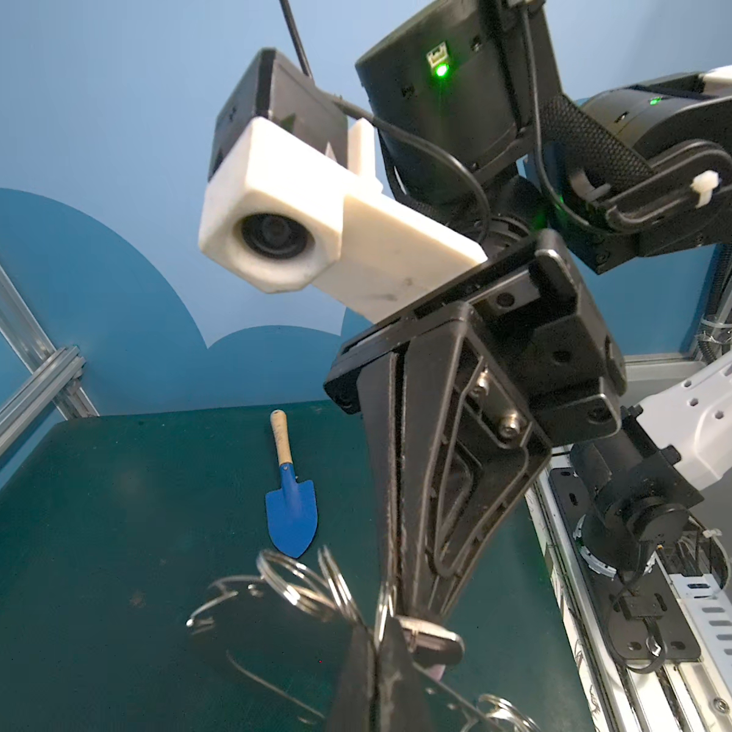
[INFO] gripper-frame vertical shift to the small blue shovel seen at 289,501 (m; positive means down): 0.229
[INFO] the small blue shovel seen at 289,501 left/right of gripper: left
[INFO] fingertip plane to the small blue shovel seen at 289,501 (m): 0.335
